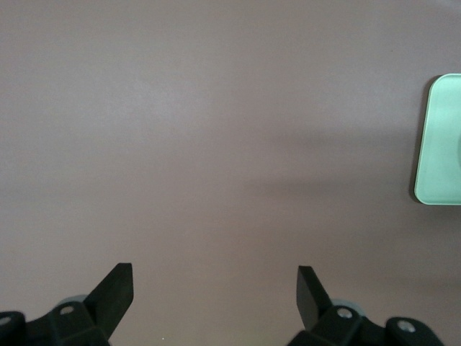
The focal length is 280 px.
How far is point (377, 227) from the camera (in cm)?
61.2
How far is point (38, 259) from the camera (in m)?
0.620
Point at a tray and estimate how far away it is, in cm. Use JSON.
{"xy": [437, 187], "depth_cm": 59.3}
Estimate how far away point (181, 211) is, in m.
0.601
